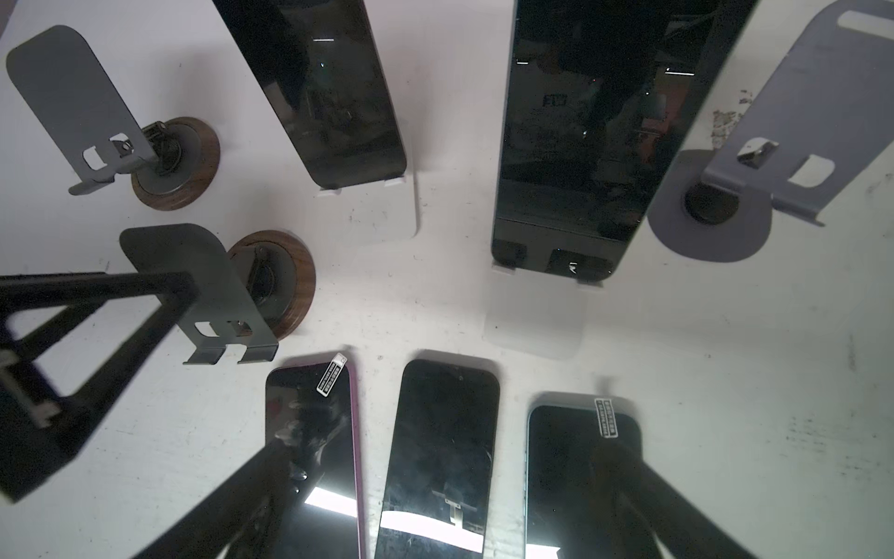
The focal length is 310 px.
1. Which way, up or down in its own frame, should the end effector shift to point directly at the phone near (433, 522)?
Go down.
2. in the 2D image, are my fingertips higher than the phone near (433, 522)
Yes.
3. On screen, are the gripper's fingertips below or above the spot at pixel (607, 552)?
The gripper's fingertips appear above the spot at pixel (607, 552) in the shot.
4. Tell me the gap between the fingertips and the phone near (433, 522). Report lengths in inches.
It's 6.3in.
